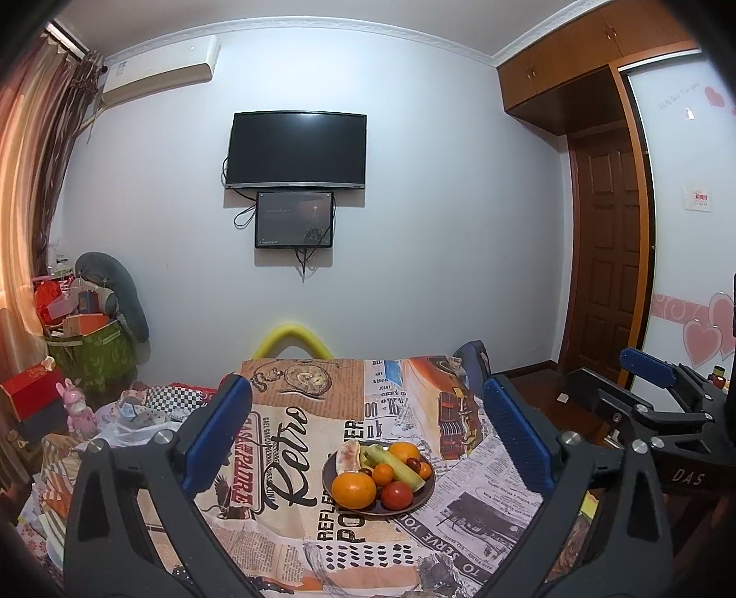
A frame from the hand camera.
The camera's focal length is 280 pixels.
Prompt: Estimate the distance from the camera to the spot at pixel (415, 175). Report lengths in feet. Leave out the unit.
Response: 4.9

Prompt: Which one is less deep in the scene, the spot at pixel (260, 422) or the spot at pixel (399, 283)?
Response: spot at pixel (260, 422)

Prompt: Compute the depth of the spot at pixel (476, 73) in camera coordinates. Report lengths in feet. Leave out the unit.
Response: 4.8

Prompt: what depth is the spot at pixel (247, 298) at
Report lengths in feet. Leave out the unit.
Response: 4.6

